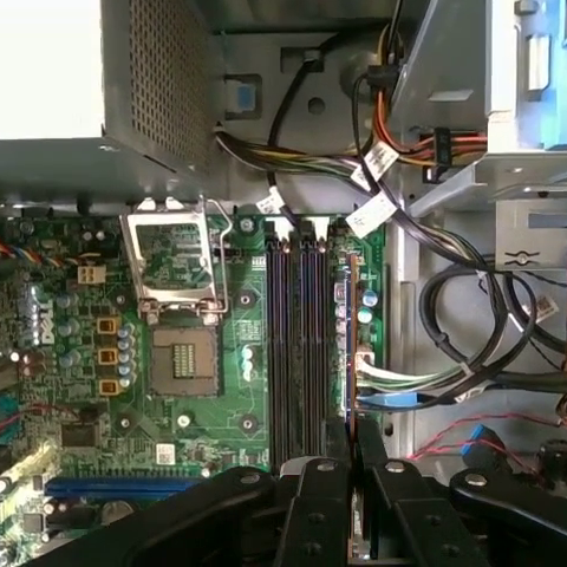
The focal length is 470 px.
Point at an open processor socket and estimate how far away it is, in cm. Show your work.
Pixel: (182, 356)
Endpoints: (183, 394), (186, 328)
Apparent span = √((186 − 183)² + (394 − 328)²) = 66 px
Physical span ≈ 4.0 cm
Depth = focal length × physical span ÷ apparent span = 470 × 4.0 ÷ 66 = 28.5 cm
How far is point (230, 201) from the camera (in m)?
0.282
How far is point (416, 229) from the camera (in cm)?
23.7
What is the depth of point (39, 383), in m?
0.283
